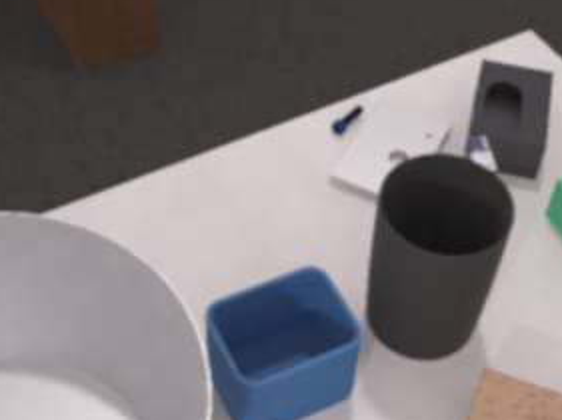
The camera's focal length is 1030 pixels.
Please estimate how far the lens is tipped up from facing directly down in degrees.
About 40 degrees
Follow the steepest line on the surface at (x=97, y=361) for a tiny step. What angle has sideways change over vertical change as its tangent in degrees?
About 25 degrees
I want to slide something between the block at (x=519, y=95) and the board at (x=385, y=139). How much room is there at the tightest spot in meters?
About 0.014 m
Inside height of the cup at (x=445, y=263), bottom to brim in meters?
About 0.113 m
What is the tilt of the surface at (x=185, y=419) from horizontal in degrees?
About 71 degrees
